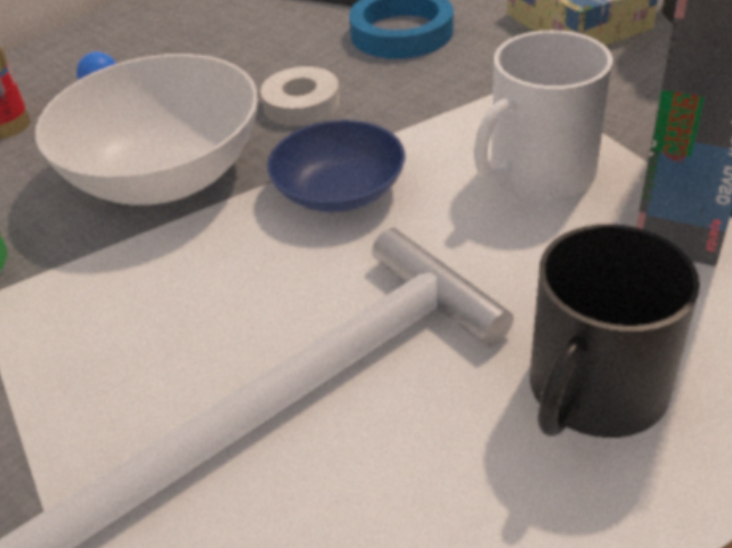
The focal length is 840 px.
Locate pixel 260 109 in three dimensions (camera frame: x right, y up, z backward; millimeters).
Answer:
(-97, 151, -766)

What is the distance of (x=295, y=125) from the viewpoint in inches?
29.14

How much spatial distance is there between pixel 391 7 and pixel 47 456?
575 millimetres

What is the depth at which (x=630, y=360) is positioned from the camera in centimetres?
44.1

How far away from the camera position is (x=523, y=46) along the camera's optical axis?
63.7cm

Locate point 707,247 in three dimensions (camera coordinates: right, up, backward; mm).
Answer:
(228, 18, -571)

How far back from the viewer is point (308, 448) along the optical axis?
49.5 centimetres

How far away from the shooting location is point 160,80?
73.2cm

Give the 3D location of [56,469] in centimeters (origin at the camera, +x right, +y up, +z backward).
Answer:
(-18.2, -11.5, -49.6)

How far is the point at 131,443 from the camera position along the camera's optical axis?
1.659 ft

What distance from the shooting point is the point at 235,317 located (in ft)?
1.888

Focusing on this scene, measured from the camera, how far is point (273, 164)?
657mm

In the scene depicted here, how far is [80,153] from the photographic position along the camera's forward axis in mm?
693

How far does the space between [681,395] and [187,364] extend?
0.304 metres
